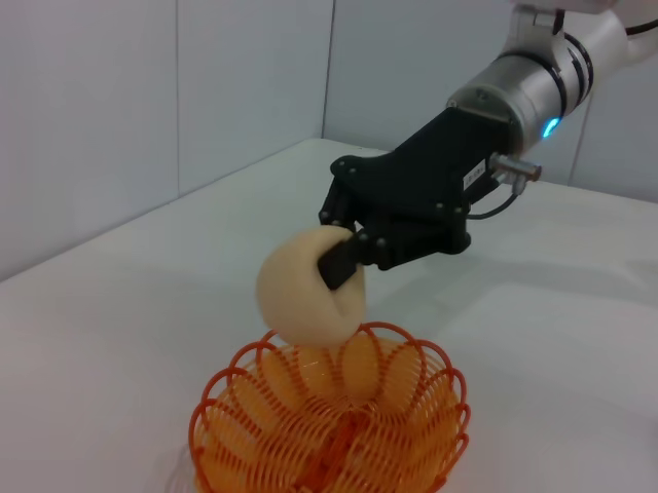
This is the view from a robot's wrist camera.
sensor-to-point at x=235, y=336 distance - 485 millimeters
the basket seen at x=230, y=395 distance from viewpoint - 389 millimeters
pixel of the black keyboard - black keyboard not visible
